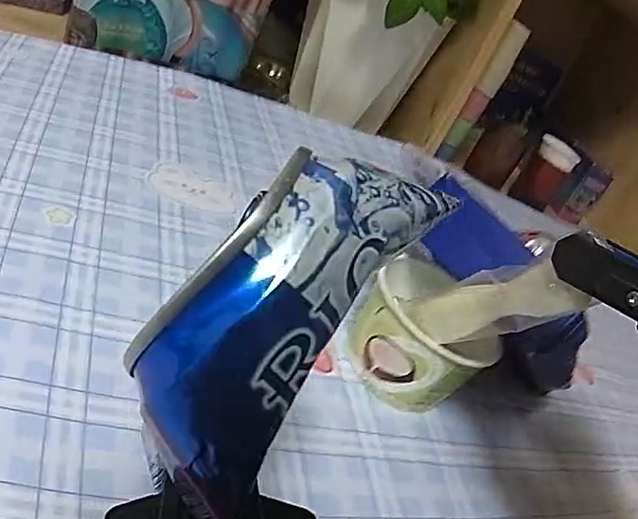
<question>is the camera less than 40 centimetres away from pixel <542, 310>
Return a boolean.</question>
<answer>true</answer>
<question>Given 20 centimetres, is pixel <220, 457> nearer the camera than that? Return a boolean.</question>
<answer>true</answer>
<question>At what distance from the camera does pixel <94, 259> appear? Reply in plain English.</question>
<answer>The estimated depth of pixel <94, 259> from the camera is 29.9 centimetres.</answer>
